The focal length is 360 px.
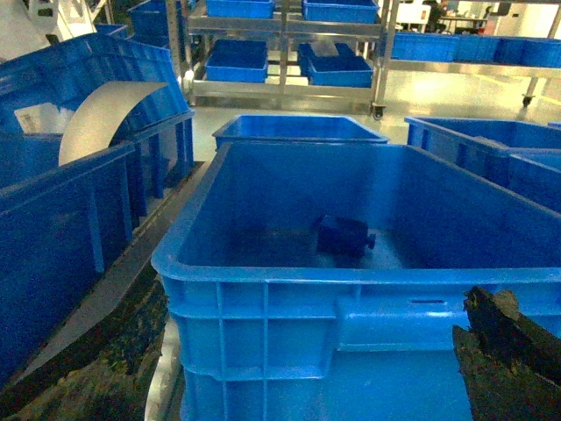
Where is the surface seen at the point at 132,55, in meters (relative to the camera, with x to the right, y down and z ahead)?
(-0.305, -0.317, 0.684)

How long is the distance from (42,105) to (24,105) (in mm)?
27

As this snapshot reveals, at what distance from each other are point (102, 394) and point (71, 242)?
40.4 cm

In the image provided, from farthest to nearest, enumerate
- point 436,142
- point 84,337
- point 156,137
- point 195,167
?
point 195,167
point 436,142
point 156,137
point 84,337

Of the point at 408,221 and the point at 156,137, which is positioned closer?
the point at 408,221

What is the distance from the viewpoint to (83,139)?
516mm

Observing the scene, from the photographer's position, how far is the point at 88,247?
0.456m

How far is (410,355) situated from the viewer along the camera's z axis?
225 millimetres

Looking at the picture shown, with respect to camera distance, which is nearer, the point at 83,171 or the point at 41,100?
the point at 83,171

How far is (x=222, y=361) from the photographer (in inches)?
8.49

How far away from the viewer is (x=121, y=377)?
0.077 m

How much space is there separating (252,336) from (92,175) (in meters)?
0.345

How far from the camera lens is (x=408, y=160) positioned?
58.5 cm

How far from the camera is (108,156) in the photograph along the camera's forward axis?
47.2cm

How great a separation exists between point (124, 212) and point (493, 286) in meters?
0.516

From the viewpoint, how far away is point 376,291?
7.85 inches

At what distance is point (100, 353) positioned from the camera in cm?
7.1

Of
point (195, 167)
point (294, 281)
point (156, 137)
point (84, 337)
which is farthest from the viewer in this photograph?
point (195, 167)

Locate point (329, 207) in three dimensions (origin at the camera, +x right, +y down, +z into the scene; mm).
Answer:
(70, -19, 627)

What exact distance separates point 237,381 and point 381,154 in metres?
0.467

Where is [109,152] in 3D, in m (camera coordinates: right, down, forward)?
(-0.245, -0.090, 0.478)

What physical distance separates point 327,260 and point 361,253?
0.177ft

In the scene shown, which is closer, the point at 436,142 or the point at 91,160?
the point at 91,160
